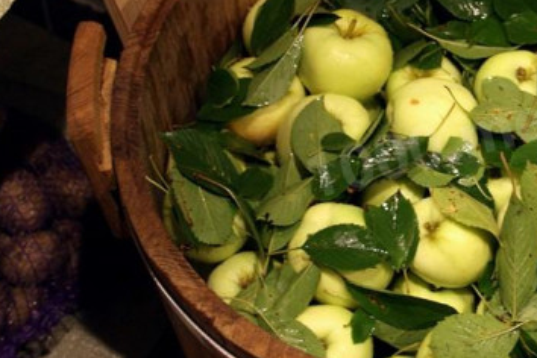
Measured from the camera, the yellow apple located at 346,56 is 118.7 cm away.
In the comparison between pixel 260,273 and pixel 9,243, the closer to the camera is pixel 260,273.
Relative to the camera, the green apple located at 334,278 sits at a depth of 111.1 cm.
Along the camera's viewing axis, pixel 531,108 is 117.7 cm out.
The depth at pixel 307,163 is 114.5 cm.
The vector from the green apple located at 334,278 to the yellow apple located at 346,56 has a length of 18.3 cm.
